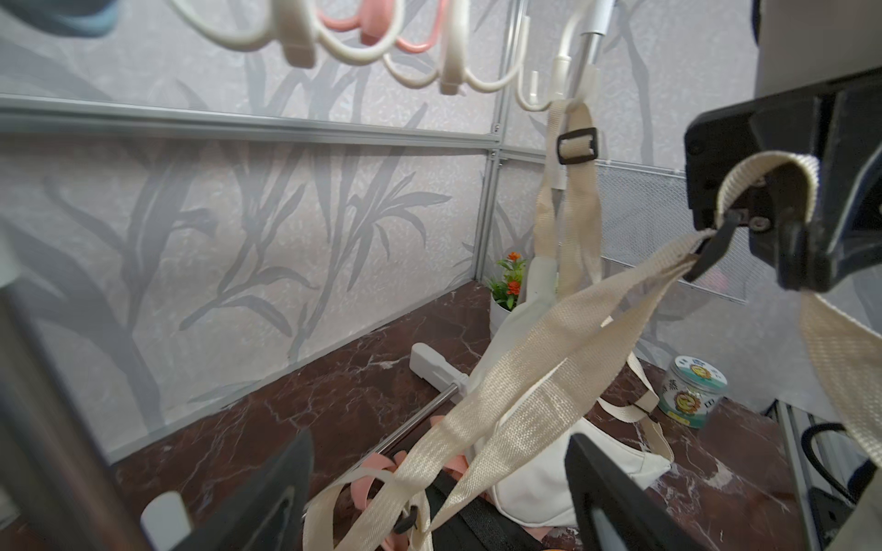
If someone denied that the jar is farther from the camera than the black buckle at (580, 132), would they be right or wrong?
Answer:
Wrong
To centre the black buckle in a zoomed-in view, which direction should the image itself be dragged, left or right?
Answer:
Left
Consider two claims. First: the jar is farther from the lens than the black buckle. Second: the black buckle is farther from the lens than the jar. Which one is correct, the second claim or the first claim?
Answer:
The first claim
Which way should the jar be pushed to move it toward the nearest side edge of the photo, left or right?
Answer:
Right
